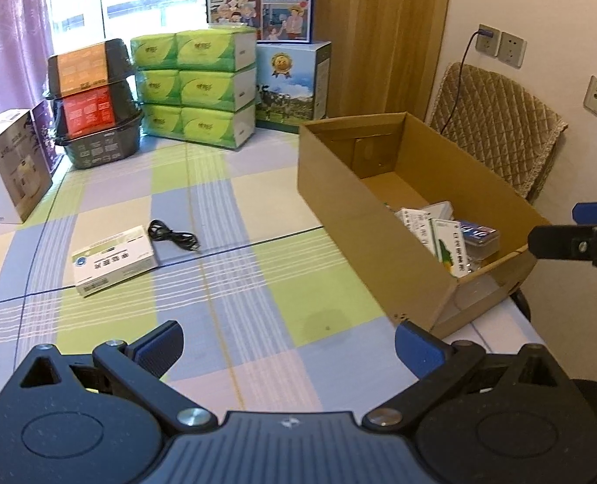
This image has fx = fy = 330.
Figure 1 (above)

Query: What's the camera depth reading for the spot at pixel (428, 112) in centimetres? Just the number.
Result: 102.0
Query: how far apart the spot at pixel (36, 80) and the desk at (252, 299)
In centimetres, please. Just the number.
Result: 149.8
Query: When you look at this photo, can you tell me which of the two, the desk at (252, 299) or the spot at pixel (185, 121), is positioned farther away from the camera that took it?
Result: spot at pixel (185, 121)
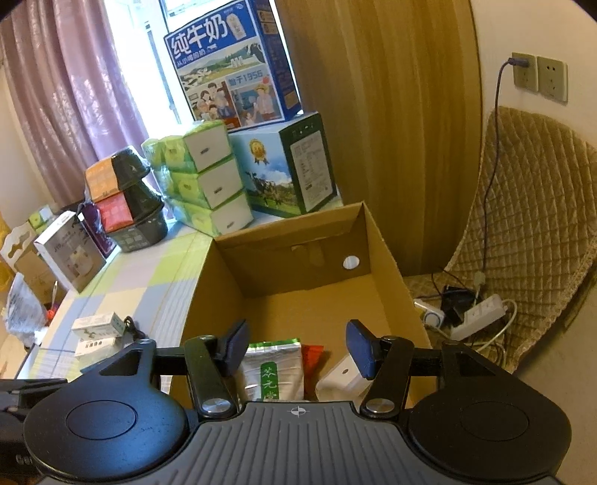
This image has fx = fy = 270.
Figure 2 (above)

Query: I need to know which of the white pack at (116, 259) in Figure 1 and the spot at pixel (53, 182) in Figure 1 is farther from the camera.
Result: spot at pixel (53, 182) in Figure 1
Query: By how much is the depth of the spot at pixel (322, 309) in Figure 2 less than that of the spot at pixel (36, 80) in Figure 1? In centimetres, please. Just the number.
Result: 56.9
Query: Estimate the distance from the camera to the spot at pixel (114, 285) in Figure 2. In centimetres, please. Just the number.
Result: 58.5
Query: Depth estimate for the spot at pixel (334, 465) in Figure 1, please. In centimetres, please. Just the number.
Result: 4.7
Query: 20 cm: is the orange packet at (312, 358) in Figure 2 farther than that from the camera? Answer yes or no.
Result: yes
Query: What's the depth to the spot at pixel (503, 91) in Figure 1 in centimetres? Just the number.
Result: 68.4
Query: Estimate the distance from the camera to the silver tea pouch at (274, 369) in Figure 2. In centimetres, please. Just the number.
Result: 29.5
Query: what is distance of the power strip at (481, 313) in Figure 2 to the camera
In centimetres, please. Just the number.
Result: 55.8
